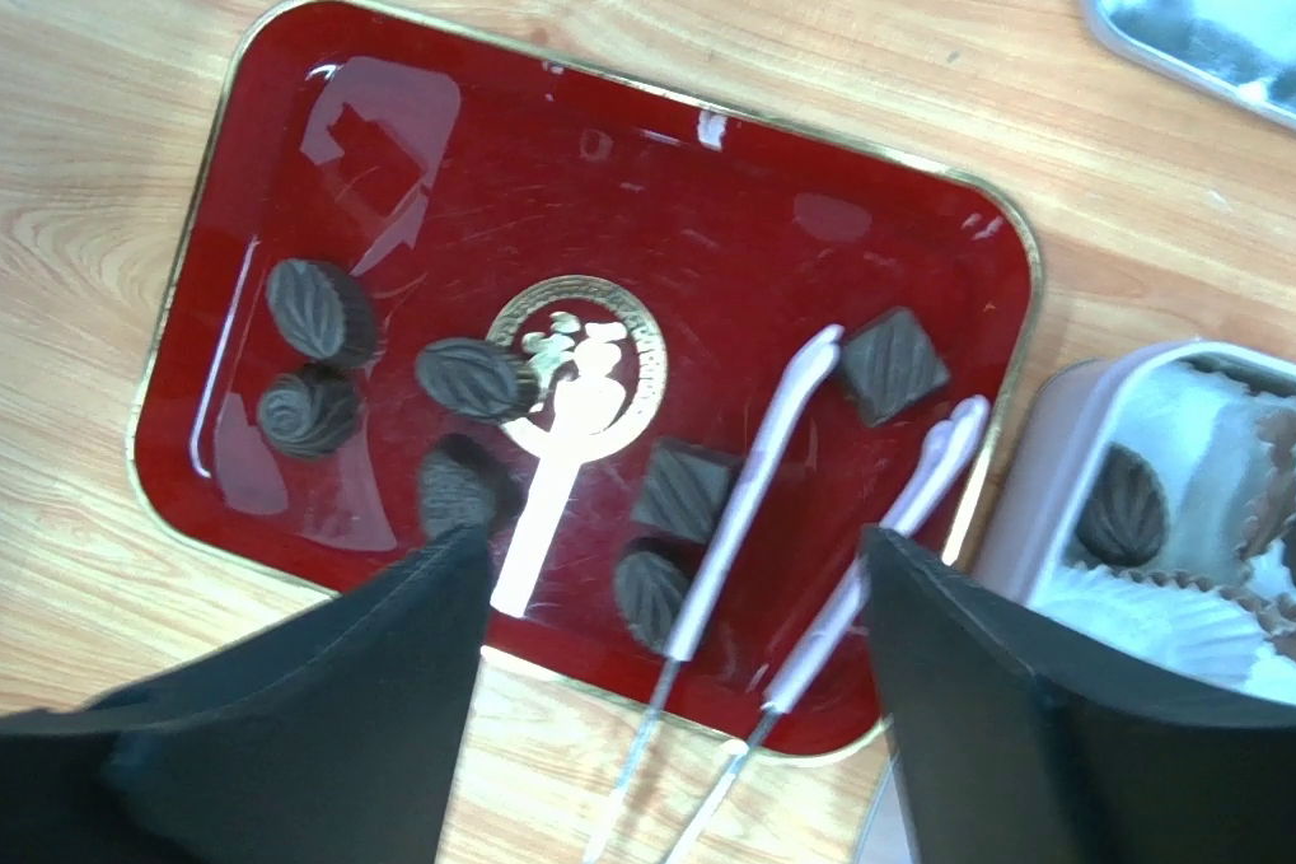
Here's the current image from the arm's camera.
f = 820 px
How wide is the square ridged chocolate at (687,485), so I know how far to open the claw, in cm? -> 2 centimeters
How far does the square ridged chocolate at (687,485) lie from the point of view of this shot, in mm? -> 230 millimeters
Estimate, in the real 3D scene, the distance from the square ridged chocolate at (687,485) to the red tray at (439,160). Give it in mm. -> 126 millimeters
